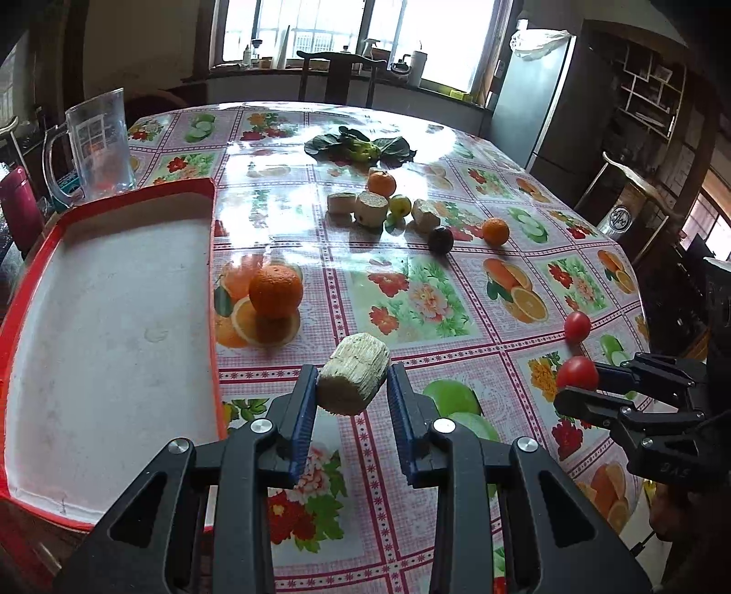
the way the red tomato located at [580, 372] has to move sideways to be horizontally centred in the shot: left.
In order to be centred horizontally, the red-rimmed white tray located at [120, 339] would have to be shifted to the right.
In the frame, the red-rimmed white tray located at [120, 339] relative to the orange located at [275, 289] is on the left.
